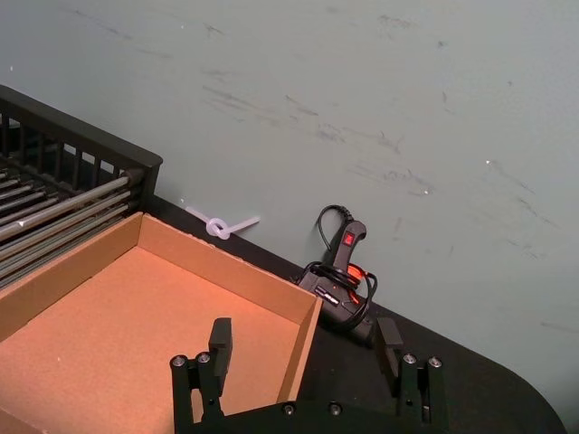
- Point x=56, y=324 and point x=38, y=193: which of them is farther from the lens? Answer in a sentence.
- Point x=38, y=193 is further away.
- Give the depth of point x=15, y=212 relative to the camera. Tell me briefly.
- Somewhere near 0.330 meters.
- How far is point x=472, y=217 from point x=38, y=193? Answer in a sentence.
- I get 0.451 meters.
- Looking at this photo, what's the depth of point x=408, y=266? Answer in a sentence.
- Its depth is about 0.406 meters.
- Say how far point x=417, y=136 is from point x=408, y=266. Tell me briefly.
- 0.145 meters or so.
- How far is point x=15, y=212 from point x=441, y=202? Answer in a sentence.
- That's roughly 0.417 meters.
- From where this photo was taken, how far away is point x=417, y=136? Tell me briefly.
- Somewhere near 0.354 meters.
